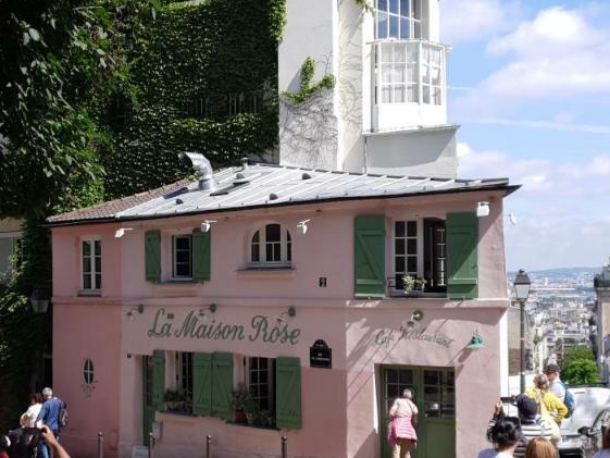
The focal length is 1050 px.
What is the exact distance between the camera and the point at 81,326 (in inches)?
928

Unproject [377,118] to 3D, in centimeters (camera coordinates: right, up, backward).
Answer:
(192, 296, -2867)

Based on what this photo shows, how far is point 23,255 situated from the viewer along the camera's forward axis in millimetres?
26697

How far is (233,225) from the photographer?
69.1 ft

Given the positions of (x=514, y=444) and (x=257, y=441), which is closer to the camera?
(x=514, y=444)

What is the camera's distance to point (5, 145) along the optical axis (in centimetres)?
712

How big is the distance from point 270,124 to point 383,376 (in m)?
11.3

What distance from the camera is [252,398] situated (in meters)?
20.5

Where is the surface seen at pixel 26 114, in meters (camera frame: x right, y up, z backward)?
(-1.85, 0.76, -6.88)

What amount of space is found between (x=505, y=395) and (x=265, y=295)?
494 centimetres

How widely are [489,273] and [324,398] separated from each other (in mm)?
3812

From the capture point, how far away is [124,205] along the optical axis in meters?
23.9

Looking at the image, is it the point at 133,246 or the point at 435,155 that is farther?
the point at 435,155

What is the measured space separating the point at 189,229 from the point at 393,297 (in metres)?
5.04

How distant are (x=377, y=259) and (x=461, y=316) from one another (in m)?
1.85

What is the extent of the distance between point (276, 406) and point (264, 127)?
1069 cm

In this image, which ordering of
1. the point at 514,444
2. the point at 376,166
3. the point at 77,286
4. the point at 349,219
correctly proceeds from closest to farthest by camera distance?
1. the point at 514,444
2. the point at 349,219
3. the point at 77,286
4. the point at 376,166

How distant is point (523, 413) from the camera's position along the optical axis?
13658 millimetres

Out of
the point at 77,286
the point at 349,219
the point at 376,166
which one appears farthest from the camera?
the point at 376,166

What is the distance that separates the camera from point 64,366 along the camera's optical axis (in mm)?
23908

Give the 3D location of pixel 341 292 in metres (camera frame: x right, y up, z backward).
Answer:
(0.67, -1.16, -19.37)

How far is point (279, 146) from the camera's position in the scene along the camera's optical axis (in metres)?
28.6

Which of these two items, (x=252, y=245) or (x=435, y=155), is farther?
(x=435, y=155)
